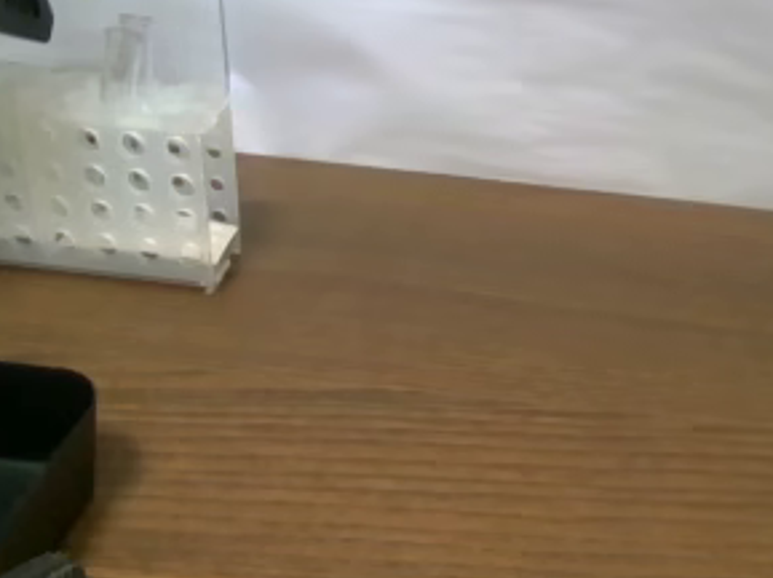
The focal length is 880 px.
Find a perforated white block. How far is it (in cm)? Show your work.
Position in the image: (20, 175)
Edge pixels: (25, 263), (44, 72)
Size in pixels = sqrt((44 - 25)^2 + (263 - 72)^2) = 192 px
Actual size ≈ 10.2 cm
Depth = focal length * actual size / size in pixels = 880 * 10.2 / 192 = 46.8 cm
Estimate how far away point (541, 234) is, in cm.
57.7
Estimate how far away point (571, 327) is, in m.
0.482
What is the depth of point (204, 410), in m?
0.389
